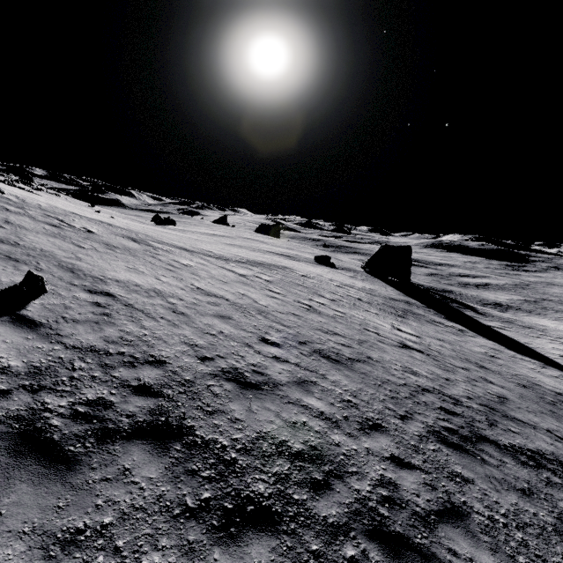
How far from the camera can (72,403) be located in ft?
17.0

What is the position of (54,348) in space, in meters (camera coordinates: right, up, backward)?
(-5.11, -1.51, -6.34)

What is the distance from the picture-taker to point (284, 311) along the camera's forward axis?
45.3ft

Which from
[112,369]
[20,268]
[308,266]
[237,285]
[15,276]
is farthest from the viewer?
[308,266]

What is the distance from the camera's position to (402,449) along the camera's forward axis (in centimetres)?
685

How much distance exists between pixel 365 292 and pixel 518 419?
1807 cm

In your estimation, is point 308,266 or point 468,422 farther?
point 308,266

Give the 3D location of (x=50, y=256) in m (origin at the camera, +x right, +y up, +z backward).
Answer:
(-8.85, 0.94, -10.82)

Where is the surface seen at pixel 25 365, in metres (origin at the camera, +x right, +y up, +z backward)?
(-5.09, -1.67, -5.61)

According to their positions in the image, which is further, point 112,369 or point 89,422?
point 112,369

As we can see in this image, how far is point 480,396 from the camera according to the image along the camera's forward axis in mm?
11420

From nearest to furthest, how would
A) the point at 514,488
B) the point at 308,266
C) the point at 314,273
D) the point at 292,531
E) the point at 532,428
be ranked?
1. the point at 292,531
2. the point at 514,488
3. the point at 532,428
4. the point at 314,273
5. the point at 308,266

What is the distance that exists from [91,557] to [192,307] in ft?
25.8

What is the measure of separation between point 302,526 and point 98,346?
587 centimetres

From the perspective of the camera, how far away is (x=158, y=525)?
12.7 ft

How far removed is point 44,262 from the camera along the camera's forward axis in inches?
403

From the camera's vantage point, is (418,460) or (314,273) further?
(314,273)

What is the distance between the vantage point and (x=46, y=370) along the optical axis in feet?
18.6

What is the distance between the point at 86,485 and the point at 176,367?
3.14 meters

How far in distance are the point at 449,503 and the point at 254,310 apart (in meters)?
8.86

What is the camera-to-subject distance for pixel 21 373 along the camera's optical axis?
5404mm

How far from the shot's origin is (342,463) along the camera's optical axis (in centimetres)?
584

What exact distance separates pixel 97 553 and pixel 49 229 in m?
15.1
